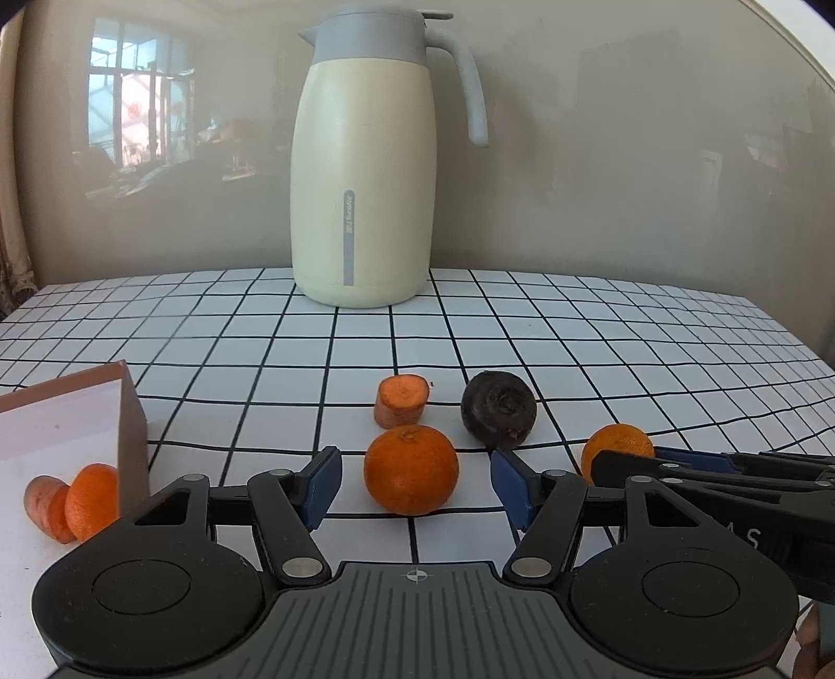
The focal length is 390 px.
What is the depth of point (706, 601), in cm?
4.2
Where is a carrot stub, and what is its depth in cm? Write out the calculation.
Position in the image: (401, 400)
Edges: (376, 398), (425, 406)
Size in the image = sqrt((425 - 376)^2 + (406 - 398)^2) = 50 px
Real size ≈ 2.6 cm
Depth = focal length * real size / size in the image = 390 * 2.6 / 50 = 20.3 cm
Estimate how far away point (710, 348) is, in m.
0.33
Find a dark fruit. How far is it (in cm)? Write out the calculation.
Position in the image: (499, 416)
Edges: (470, 380), (526, 437)
Size in the image = sqrt((526 - 470)^2 + (437 - 380)^2) = 80 px
Real size ≈ 4.3 cm
Depth = focal length * real size / size in the image = 390 * 4.3 / 80 = 21.0 cm
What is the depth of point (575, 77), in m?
0.35
